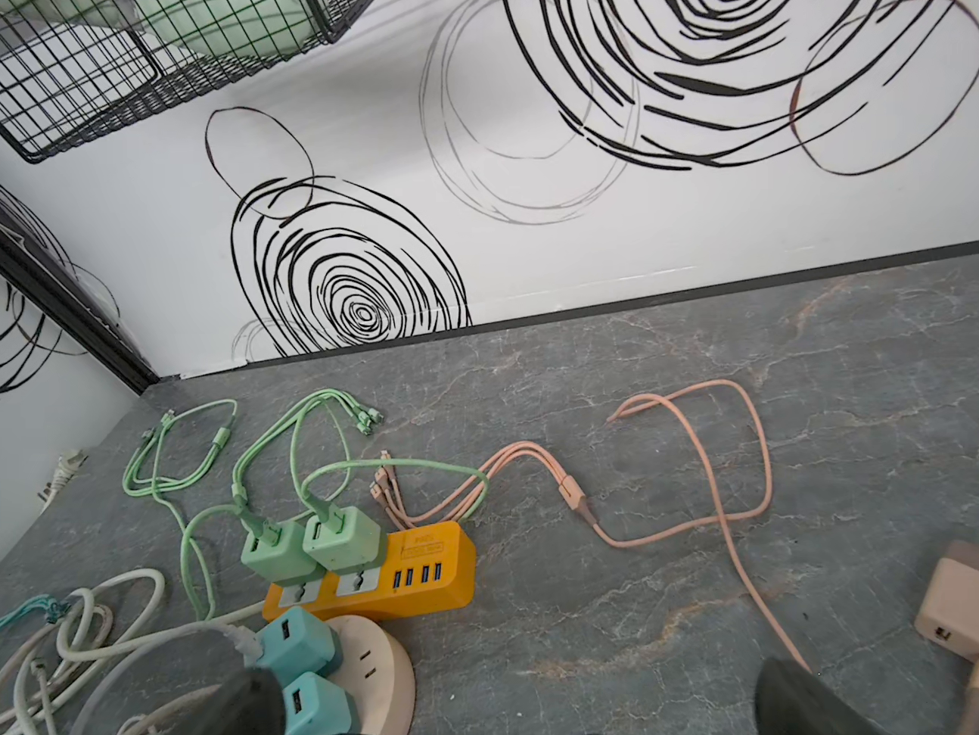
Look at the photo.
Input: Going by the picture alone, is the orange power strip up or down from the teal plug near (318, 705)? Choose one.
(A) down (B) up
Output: B
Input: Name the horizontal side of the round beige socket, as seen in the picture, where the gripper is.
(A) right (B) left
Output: A
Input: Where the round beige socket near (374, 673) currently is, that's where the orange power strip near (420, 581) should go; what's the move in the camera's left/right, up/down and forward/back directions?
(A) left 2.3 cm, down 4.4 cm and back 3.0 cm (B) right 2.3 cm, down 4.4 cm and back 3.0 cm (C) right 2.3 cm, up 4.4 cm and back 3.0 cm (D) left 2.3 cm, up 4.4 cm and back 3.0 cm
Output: A
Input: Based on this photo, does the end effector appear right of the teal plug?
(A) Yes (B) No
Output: A
